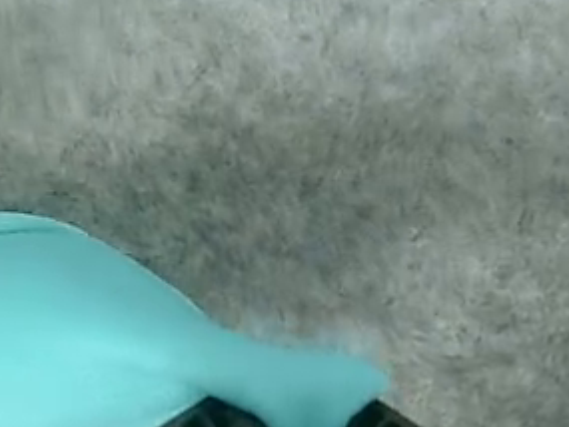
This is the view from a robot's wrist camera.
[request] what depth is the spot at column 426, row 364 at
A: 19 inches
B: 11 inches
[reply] B: 11 inches
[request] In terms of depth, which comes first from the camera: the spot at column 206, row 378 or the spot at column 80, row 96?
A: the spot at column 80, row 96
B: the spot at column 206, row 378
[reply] B: the spot at column 206, row 378
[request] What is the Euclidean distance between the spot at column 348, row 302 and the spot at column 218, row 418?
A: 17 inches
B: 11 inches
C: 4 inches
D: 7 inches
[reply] D: 7 inches
